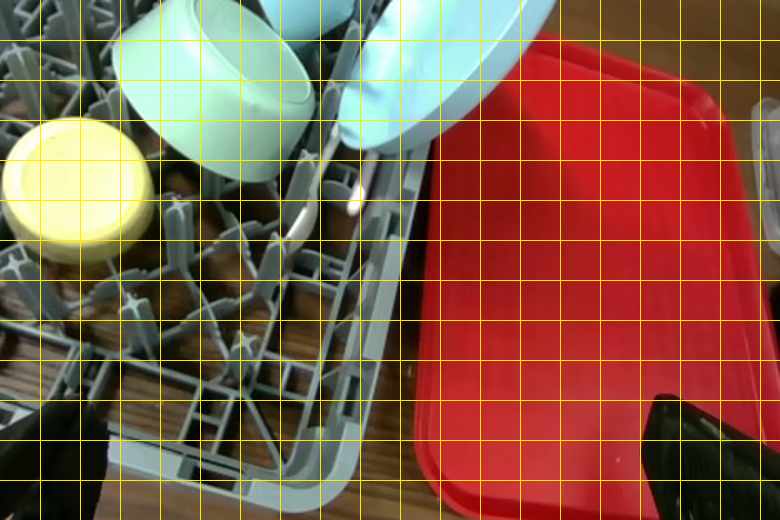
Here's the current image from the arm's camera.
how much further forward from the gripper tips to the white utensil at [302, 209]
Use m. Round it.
Around 0.24 metres to go.

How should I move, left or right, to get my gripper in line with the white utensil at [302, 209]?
Should be left.

